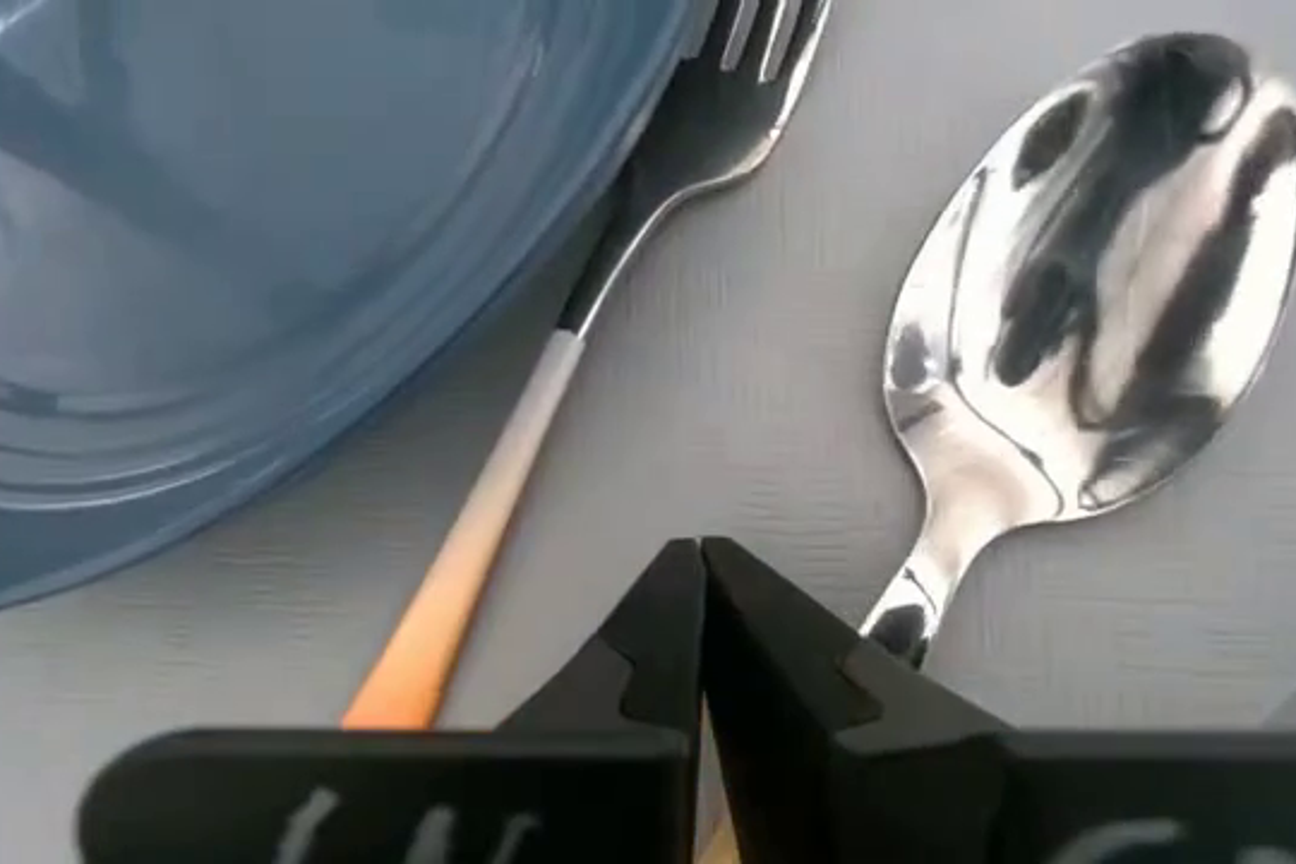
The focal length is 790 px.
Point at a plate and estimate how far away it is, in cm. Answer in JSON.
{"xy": [202, 200], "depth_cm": 14.3}
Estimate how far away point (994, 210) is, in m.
0.110
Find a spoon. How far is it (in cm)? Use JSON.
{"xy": [1093, 296], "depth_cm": 10.4}
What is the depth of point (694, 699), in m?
0.064
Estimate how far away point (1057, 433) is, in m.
0.103
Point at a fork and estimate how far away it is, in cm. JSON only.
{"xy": [738, 87], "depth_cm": 12.3}
